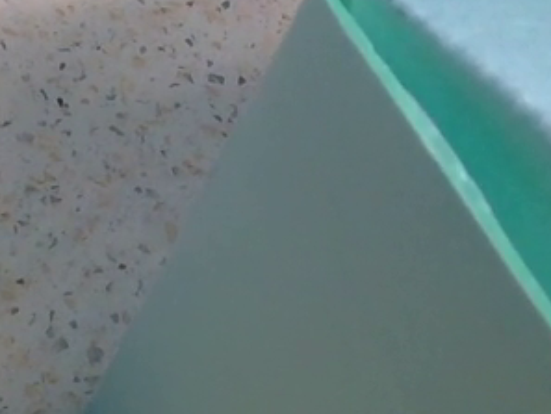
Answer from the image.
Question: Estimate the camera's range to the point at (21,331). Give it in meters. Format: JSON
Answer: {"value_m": 0.137}

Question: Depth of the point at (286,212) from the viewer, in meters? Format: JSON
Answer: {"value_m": 0.069}

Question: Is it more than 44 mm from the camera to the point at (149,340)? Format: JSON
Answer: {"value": true}

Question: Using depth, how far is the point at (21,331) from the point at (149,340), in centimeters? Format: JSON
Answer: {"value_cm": 4.6}

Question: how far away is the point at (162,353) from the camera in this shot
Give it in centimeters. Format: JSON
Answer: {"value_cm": 10.0}

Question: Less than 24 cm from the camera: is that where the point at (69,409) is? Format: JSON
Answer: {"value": true}

